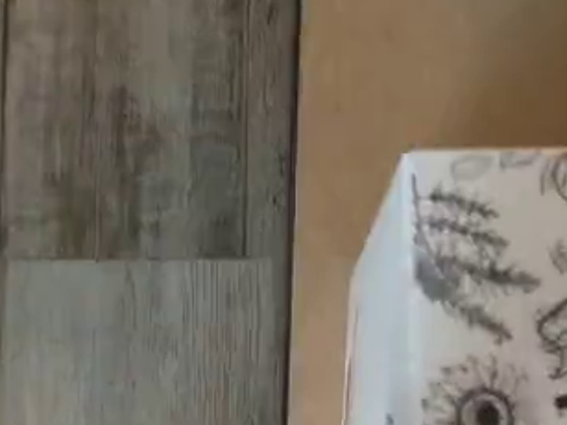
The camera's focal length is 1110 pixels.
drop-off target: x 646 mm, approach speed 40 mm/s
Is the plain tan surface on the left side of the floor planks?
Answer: No, the tan surface is to the right of the floor planks.
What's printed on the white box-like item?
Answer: dark plant and flower sketches
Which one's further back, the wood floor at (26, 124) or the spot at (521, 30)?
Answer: The wood floor
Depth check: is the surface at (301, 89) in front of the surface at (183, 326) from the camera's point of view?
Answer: Yes
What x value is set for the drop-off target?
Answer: The drop-off target x is 646 mm.
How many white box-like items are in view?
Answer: There's one white box-like item in view.
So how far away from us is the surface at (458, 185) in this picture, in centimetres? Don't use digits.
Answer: Fifteen centimetres
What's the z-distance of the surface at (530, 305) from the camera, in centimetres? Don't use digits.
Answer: Fourteen centimetres
